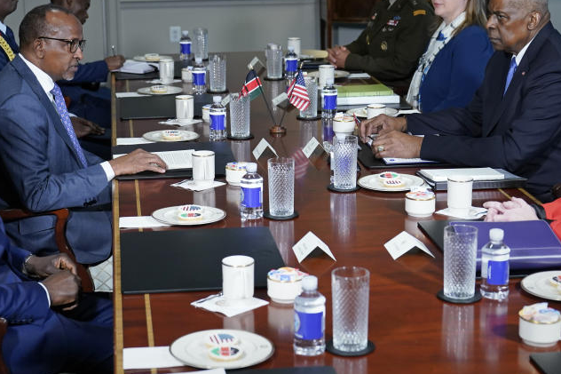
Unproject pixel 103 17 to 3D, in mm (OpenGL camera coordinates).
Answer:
(-1471, 1409, -8149)

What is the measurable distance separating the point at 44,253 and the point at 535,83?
1.76 m

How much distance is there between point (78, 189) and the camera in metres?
3.19

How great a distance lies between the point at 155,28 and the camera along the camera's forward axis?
8176 millimetres

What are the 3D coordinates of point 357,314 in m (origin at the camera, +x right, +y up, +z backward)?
(0.14, -0.23, -1.81)

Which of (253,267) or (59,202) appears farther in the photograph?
(59,202)

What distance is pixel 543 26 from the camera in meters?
3.45

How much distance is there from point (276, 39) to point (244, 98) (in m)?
4.80

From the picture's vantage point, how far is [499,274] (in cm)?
206

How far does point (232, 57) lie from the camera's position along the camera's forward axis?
238 inches

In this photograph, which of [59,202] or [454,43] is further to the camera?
[454,43]

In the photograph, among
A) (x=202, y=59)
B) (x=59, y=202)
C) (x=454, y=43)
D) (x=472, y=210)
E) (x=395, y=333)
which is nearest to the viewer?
(x=395, y=333)

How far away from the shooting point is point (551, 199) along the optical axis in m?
3.39

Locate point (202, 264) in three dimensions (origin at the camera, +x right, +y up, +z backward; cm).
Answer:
(-18, -18, -228)

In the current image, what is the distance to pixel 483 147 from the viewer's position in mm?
3215

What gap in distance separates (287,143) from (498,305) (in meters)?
1.71

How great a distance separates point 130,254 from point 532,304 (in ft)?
3.11

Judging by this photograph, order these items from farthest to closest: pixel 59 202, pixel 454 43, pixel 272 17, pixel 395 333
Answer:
1. pixel 272 17
2. pixel 454 43
3. pixel 59 202
4. pixel 395 333

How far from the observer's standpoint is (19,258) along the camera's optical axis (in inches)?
116

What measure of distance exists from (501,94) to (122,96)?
6.12 feet

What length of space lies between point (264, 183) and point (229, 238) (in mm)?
573

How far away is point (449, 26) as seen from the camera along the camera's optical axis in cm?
460
